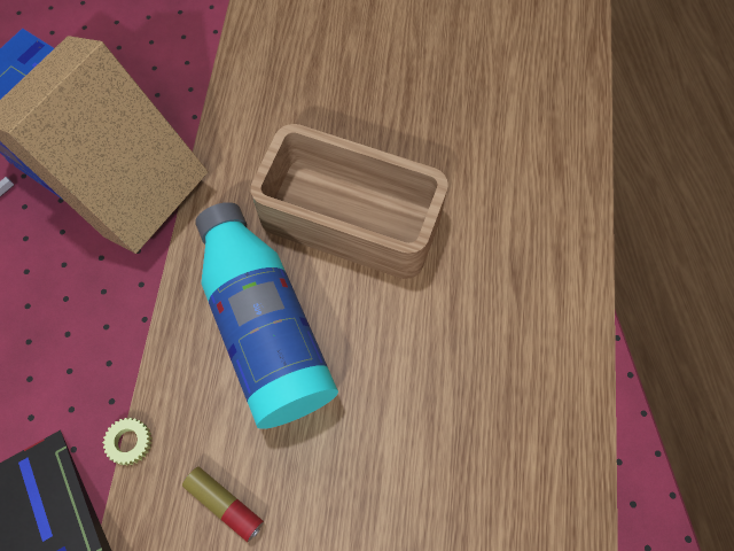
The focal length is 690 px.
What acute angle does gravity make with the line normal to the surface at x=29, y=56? 0 degrees
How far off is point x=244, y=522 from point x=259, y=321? 4.4 inches
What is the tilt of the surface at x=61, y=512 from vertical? 79 degrees
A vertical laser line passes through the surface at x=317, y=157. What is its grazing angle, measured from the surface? 0 degrees
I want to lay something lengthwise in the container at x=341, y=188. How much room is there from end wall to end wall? 4.1 inches
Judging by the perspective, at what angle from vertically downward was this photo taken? 22 degrees
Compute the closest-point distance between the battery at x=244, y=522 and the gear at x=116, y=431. 1.2 inches
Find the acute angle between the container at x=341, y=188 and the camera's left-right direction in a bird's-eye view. 20 degrees
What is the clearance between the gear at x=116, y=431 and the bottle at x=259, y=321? 2.5 inches
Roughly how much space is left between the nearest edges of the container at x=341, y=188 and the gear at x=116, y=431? 5.7 inches
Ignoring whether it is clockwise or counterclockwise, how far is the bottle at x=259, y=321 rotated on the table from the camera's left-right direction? 66 degrees
